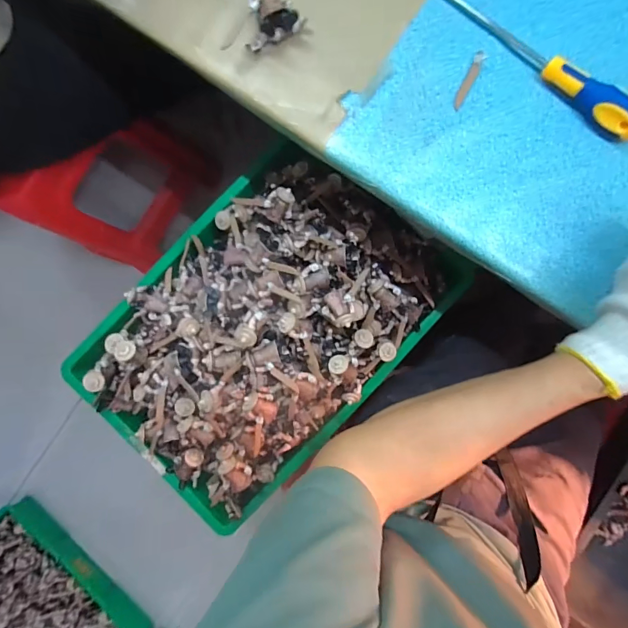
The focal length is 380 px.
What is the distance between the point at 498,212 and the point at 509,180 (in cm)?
3.4

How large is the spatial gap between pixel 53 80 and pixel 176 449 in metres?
0.62

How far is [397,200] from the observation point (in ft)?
1.24

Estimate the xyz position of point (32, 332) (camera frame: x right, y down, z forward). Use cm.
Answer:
(-100.1, 6.3, 140.5)

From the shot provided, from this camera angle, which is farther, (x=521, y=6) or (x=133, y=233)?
(x=133, y=233)

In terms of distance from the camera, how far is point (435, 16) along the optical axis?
0.36 metres

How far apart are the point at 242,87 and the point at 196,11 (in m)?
0.09

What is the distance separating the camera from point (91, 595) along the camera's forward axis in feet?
3.57

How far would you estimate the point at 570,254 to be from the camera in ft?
1.16

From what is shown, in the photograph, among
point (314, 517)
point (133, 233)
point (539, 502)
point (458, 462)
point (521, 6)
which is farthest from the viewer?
point (133, 233)

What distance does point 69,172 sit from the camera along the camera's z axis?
748 mm

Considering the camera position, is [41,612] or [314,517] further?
[41,612]

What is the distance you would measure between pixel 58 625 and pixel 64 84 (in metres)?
1.28

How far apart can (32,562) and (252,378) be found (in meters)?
1.05

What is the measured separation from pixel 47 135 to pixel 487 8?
0.71 m

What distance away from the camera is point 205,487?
23.36 inches

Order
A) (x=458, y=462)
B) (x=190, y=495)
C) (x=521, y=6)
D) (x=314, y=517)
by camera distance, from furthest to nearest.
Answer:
(x=190, y=495), (x=521, y=6), (x=458, y=462), (x=314, y=517)

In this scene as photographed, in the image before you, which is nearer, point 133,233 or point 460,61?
point 460,61

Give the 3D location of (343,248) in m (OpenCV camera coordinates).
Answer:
(0.041, -0.089, 0.500)

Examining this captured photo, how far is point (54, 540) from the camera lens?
1.11 meters

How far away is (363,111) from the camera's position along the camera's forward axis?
371mm

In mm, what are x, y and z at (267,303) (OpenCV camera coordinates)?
(-58, -14, 486)

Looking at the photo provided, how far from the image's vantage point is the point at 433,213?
36.9cm
